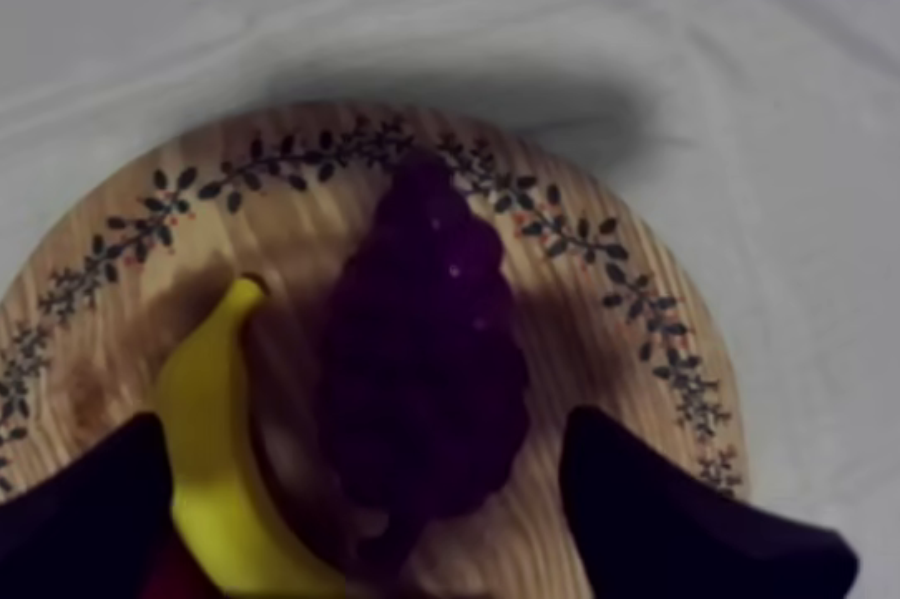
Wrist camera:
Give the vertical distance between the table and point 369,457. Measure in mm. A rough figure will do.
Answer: roughly 45 mm
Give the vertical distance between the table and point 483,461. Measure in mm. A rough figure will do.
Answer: roughly 46 mm
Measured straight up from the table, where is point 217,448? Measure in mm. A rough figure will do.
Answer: roughly 30 mm
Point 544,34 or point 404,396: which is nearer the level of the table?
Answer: point 544,34
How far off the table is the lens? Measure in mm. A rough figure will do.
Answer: roughly 223 mm
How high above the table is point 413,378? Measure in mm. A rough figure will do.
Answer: roughly 49 mm
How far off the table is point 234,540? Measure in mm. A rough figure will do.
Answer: roughly 34 mm
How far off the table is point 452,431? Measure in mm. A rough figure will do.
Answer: roughly 50 mm
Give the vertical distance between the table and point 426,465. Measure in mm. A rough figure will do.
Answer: roughly 50 mm
